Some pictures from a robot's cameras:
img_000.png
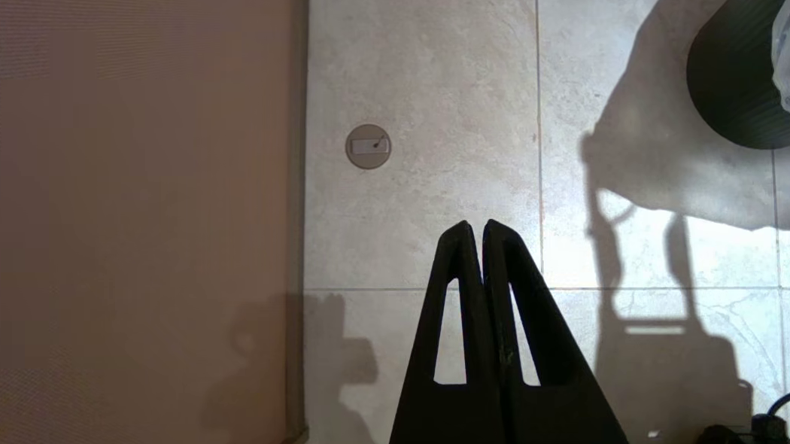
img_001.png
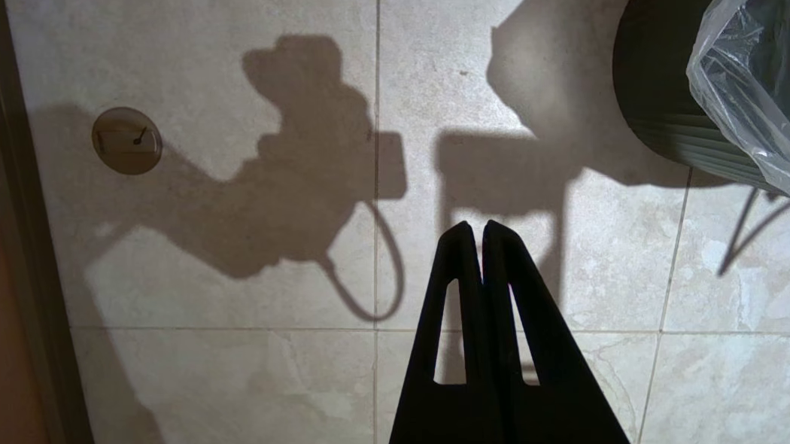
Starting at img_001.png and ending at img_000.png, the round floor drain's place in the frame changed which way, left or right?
Right.
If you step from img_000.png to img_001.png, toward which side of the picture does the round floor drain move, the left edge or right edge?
Left edge.
